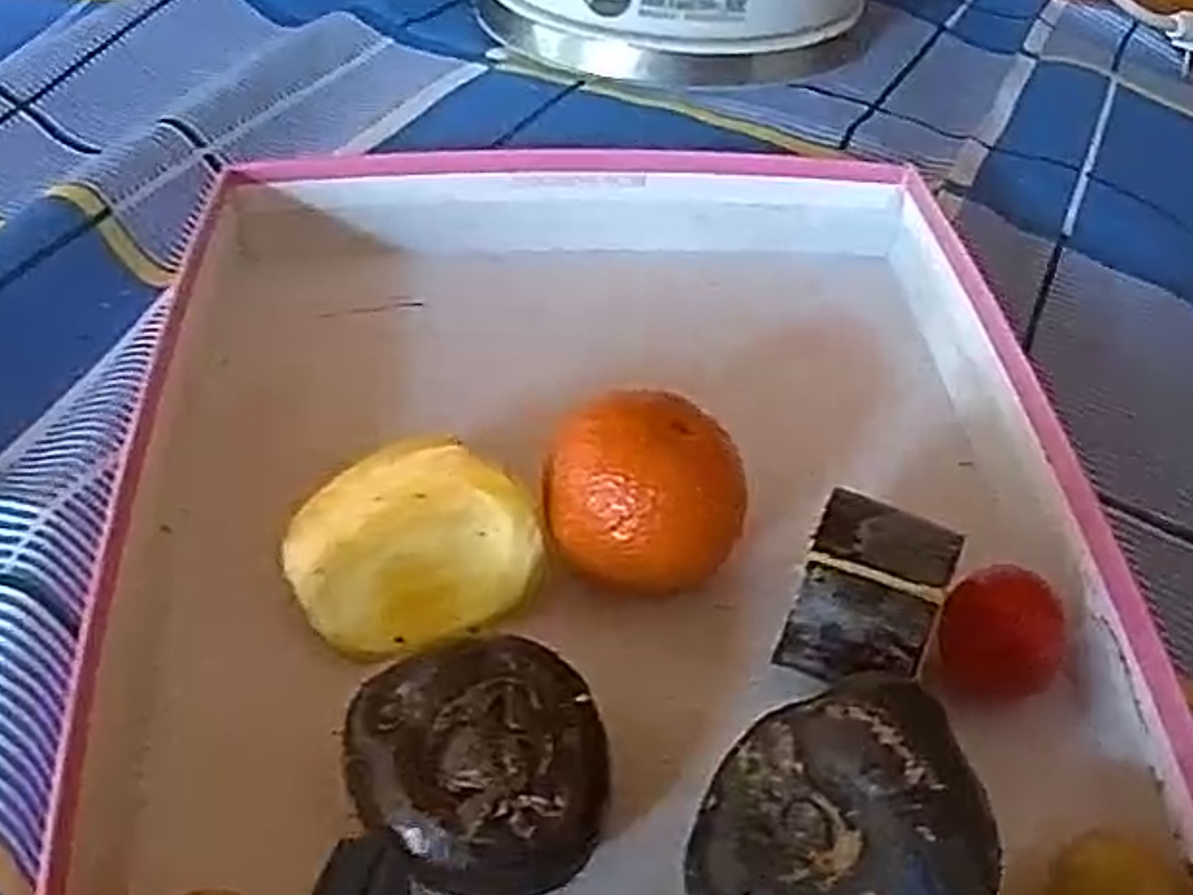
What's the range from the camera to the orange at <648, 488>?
Its depth is about 21.4 centimeters.

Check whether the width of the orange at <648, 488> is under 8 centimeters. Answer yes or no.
Yes.

